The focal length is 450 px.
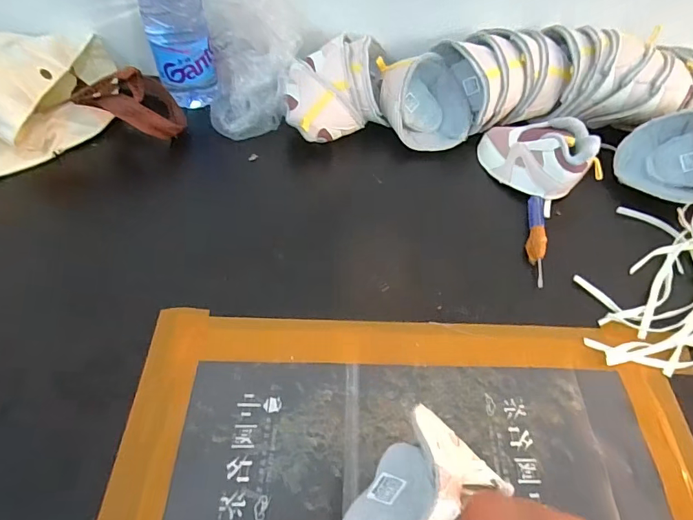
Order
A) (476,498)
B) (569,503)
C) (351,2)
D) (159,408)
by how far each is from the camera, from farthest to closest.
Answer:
1. (351,2)
2. (159,408)
3. (569,503)
4. (476,498)

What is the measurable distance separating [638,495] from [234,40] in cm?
63.3

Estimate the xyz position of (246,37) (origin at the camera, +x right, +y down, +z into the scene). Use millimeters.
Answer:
(-127, -284, 581)

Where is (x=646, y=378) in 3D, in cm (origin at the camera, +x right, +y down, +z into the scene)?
(25.8, 10.2, 37.0)

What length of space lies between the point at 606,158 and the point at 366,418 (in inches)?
17.20

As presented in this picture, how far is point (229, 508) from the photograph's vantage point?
0.309 m

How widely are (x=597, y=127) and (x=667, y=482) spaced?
1.538 ft

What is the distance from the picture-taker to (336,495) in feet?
1.031

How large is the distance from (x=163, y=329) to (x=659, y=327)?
1.462 feet

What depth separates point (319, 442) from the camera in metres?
0.333

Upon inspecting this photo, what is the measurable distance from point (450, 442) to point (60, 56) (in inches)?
24.25

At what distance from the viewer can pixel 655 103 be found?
0.522 meters

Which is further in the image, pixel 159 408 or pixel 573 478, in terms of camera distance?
pixel 159 408

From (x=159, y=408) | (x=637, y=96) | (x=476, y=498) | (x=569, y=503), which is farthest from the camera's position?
(x=637, y=96)

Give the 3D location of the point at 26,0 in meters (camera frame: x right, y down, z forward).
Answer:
(-0.629, -0.513, 0.922)

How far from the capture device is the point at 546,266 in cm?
44.0

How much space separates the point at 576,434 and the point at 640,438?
54 mm

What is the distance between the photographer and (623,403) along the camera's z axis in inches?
14.15

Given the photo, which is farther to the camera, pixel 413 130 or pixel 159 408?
pixel 413 130

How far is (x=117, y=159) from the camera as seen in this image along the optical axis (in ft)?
1.878

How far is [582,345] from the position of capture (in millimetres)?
384

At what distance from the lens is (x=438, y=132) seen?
1.857 ft

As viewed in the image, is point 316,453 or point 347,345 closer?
point 316,453
